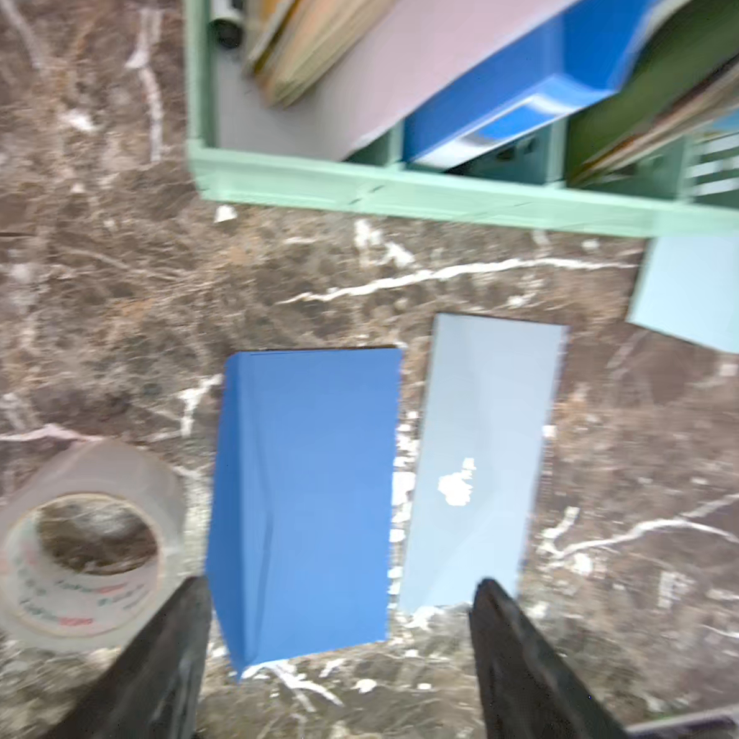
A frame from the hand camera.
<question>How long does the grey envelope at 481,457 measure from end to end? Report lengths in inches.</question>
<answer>about 9 in</answer>
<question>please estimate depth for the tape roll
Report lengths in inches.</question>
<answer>about 10 in</answer>
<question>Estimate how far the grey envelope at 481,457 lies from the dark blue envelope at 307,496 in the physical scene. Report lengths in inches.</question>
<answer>about 5 in</answer>
